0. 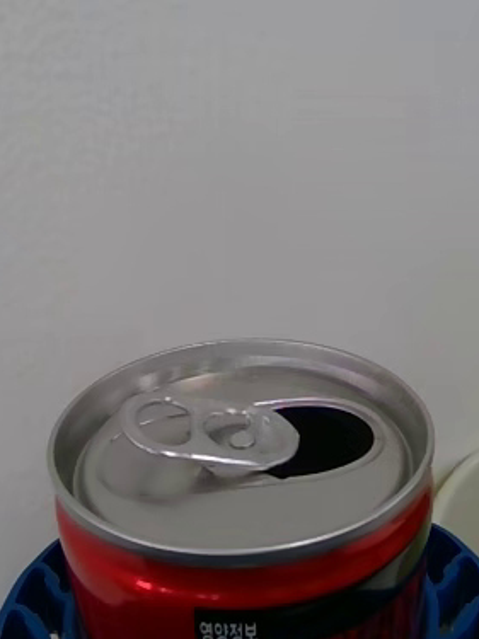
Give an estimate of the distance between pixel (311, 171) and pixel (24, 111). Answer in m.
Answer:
0.090
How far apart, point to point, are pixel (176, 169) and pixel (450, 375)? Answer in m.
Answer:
0.154
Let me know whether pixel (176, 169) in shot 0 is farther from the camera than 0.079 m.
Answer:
yep
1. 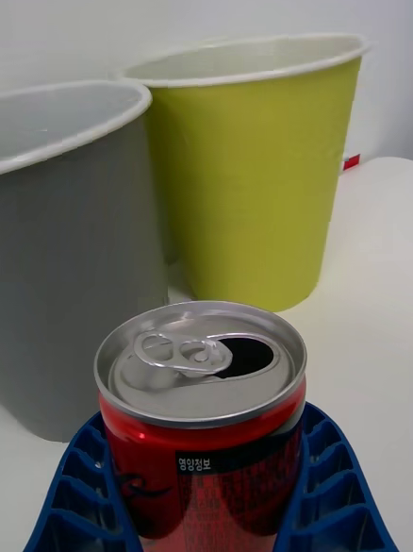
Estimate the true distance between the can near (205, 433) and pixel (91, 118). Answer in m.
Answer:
0.282
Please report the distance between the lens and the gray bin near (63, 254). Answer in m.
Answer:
0.192
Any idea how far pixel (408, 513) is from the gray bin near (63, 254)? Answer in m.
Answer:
0.259
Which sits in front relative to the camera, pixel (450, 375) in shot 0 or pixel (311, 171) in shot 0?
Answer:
pixel (311, 171) in shot 0
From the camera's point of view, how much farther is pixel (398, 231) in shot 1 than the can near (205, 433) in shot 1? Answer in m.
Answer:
0.392
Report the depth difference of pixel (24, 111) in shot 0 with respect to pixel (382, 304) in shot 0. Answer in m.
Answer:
-0.076
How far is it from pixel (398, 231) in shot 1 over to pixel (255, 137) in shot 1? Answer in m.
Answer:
0.309
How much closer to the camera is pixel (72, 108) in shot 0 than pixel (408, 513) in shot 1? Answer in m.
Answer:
0.049
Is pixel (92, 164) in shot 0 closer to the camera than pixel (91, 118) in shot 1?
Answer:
yep
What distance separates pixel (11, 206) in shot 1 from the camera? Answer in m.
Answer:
0.163
